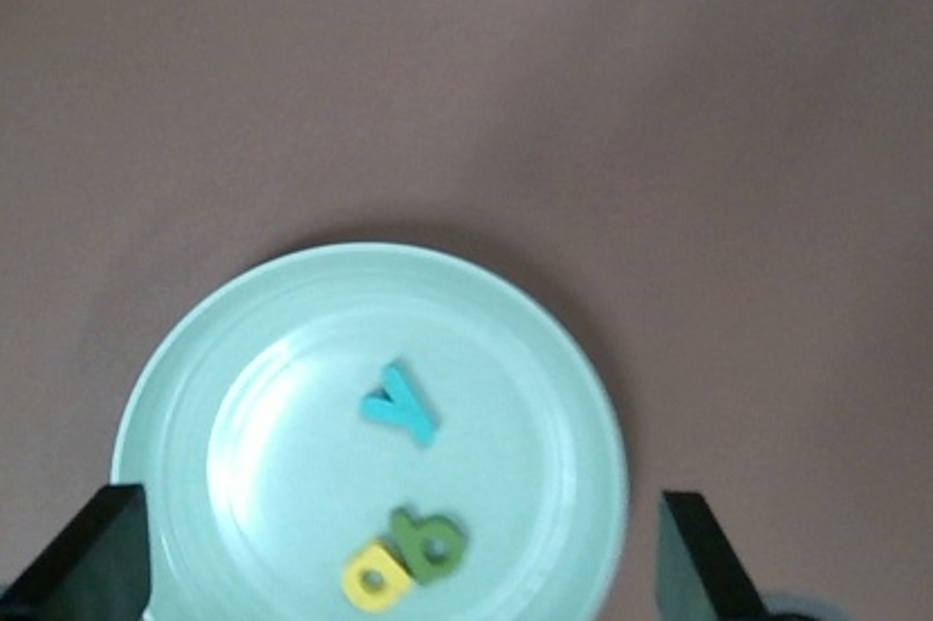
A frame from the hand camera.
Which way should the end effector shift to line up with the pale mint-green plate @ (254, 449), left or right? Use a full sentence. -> Compared with the jaws, the pale mint-green plate @ (254, 449) is off to the left.
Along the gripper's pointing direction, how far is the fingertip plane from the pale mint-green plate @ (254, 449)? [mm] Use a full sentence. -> Ignoring sideways offset, the pale mint-green plate @ (254, 449) is ahead of the fingertips along the approach axis by 182 millimeters.
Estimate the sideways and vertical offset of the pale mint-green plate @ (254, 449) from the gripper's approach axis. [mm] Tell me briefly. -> The gripper should go 74 millimeters left and 65 millimeters down.
